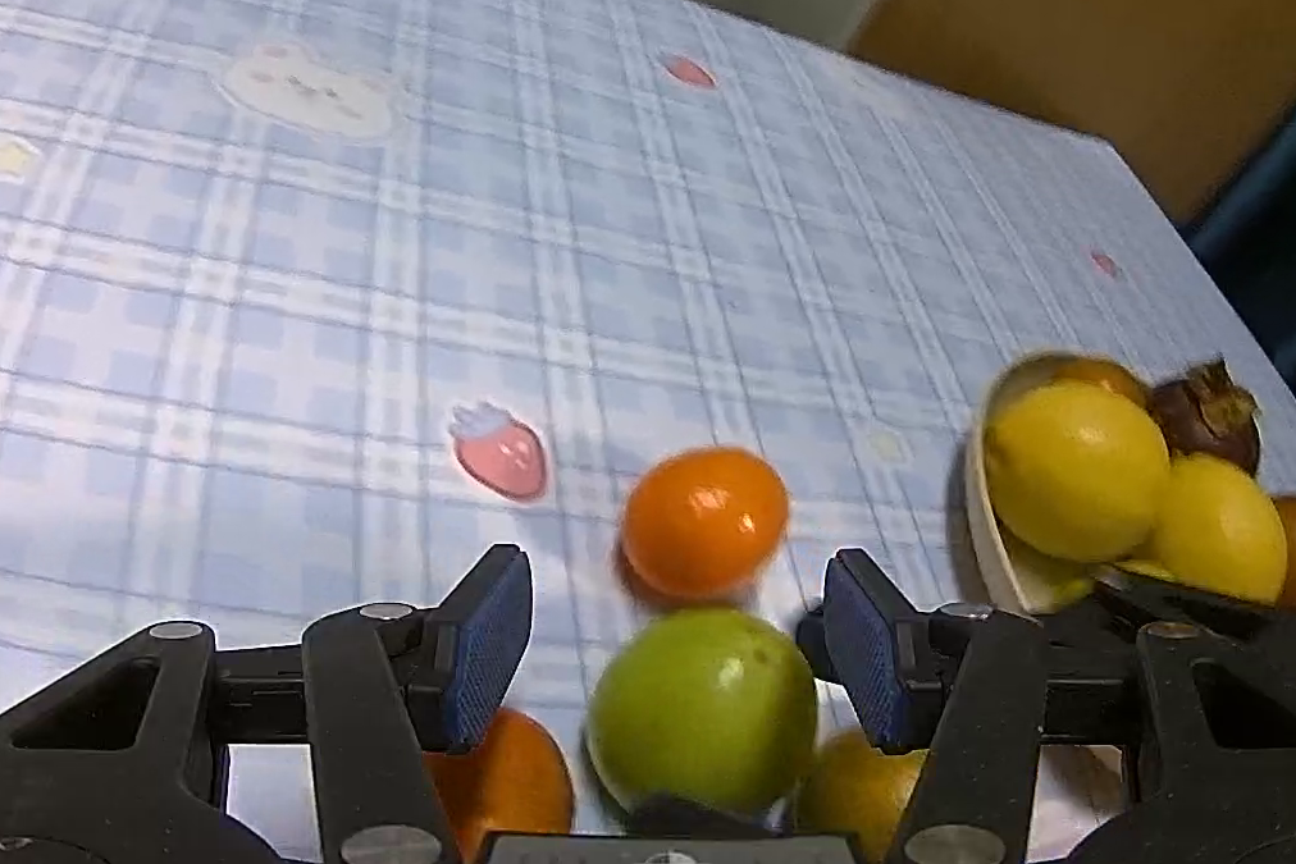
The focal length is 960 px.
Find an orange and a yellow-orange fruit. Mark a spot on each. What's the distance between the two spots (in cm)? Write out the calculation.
Orange: at (706, 521), depth ≈ 20.4 cm
Yellow-orange fruit: at (857, 784), depth ≈ 16.1 cm
Difference across the image ≈ 5.1 cm
Depth difference = 20.4 − 16.1 = 4.3 cm
Straight-line distance = √(difference across the image² + depth difference²) = √(5.1² + 4.3²) = 6.7 cm
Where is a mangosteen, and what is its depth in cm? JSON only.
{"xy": [1212, 415], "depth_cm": 31.0}
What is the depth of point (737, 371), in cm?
29.1
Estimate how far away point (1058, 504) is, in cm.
26.4
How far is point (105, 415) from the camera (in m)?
0.18
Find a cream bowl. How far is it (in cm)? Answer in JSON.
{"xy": [994, 526], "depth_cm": 26.3}
